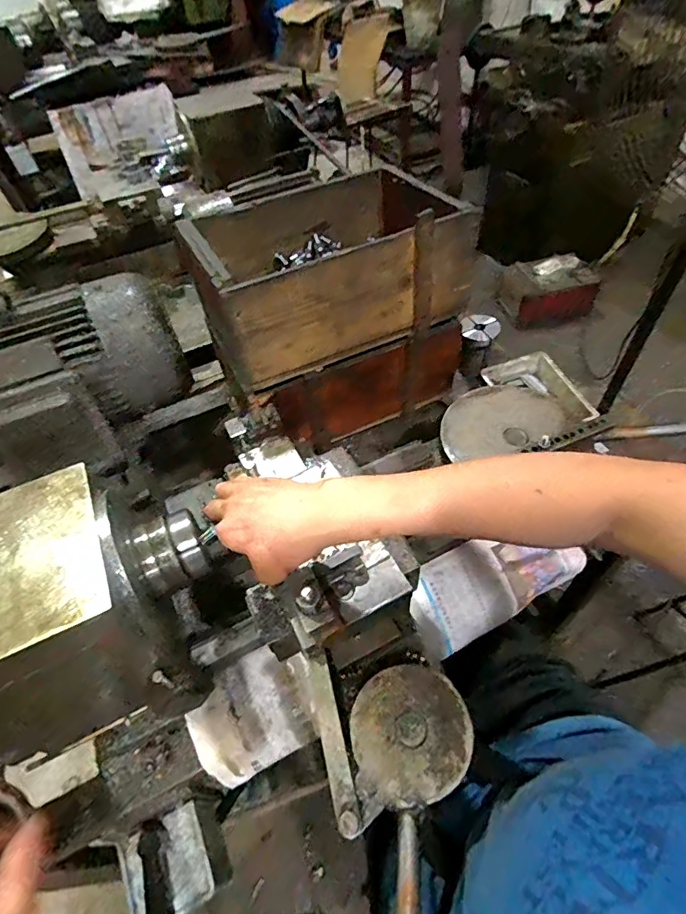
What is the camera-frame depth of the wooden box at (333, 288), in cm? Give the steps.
Edge pixels: (205, 313), (479, 211)
Real span parallel to the image plane ≈ 42.3 cm
Span in pixels = √((479 - 205)² + (313 - 211)²) = 292 px
Focal length ≈ 480 px
Depth = focal length · real span / span in pixels = 480 · 42.3 / 292 = 69.5 cm
